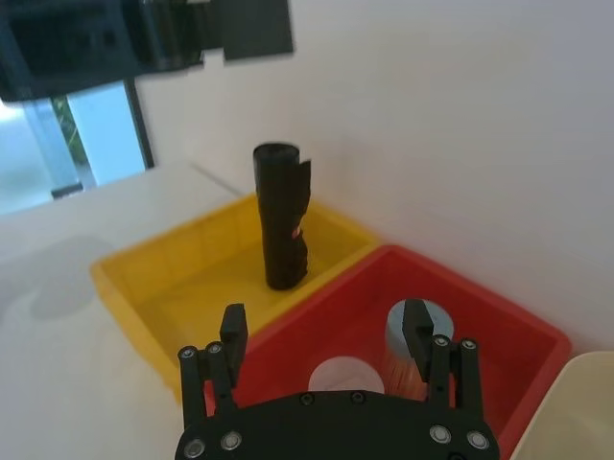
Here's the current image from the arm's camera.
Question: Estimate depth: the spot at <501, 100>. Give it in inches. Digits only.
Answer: 11.4

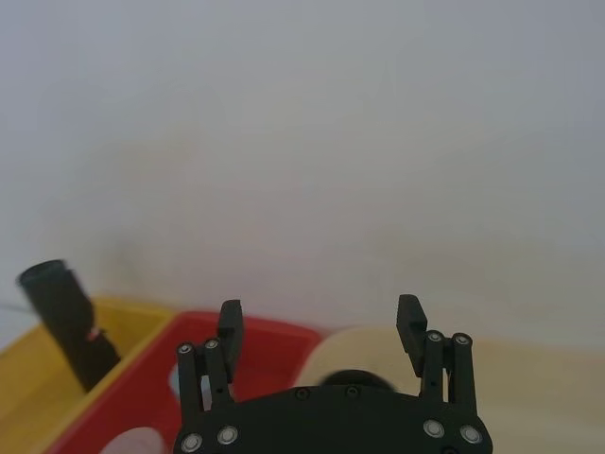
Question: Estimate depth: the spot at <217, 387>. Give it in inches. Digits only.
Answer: 5.1

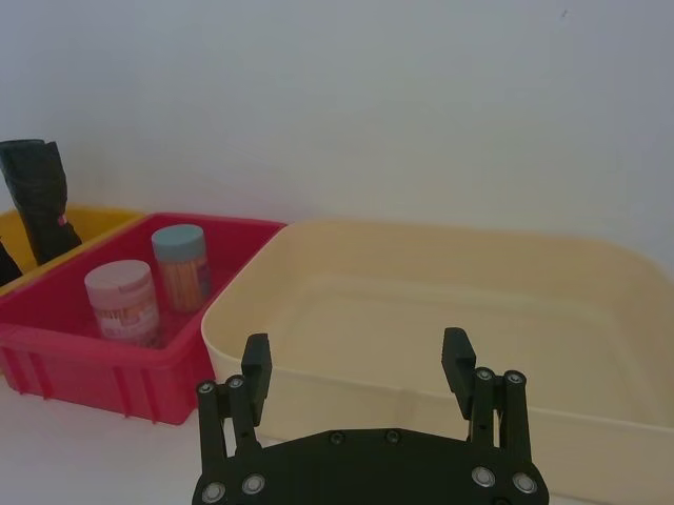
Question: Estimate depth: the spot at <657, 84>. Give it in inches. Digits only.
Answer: 12.2

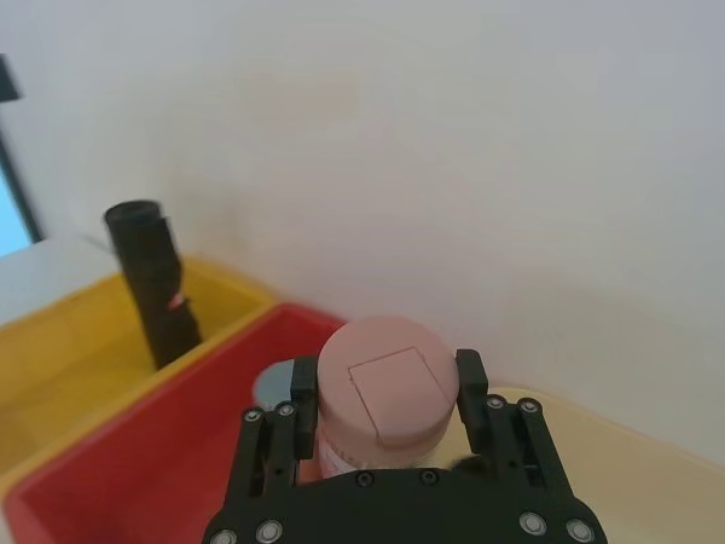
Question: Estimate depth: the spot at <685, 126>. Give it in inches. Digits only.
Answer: 7.4

